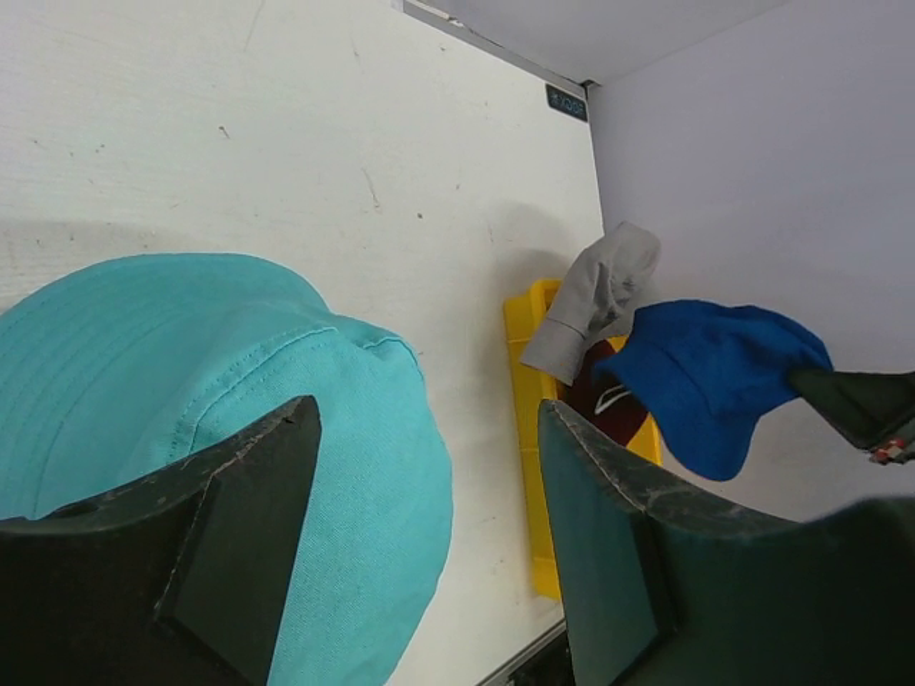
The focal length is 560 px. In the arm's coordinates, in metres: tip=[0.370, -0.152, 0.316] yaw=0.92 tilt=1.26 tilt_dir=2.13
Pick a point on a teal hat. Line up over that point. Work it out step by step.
Teal hat: pixel (172, 358)
Where the gripper would land: (95, 444)
Error right in the picture ~ -0.022 m, ignoring height (the point only appears right of the landing spot because of the viewpoint)
Error up in the picture ~ 0.029 m
Picture right, in the arm's axes = (cos(yaw), sin(yaw)) = (cos(0.92), sin(0.92)) = (0.606, 0.796)
Picture up, in the arm's axes = (-sin(yaw), cos(yaw)) = (-0.796, 0.606)
Move = error right * picture right + error up * picture up = -0.022 * (0.606, 0.796) + 0.029 * (-0.796, 0.606) = (-0.036, 0.000) m
Goal = tip + move = (0.370, -0.152) + (-0.036, 0.000) = (0.334, -0.152) m
Distance to move = sqrt((-0.036)**2 + 0.000**2) = 0.036 m
Lined up before the move (within 0.02 m)? 0.036 >= 0.02, so no
